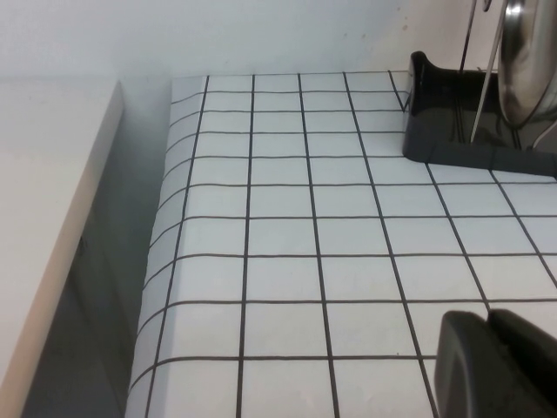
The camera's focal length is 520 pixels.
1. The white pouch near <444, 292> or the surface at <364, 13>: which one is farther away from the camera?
no white pouch in view
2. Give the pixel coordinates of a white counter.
<51, 200>
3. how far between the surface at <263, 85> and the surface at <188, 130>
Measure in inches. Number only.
4.4
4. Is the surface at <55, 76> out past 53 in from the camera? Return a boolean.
false
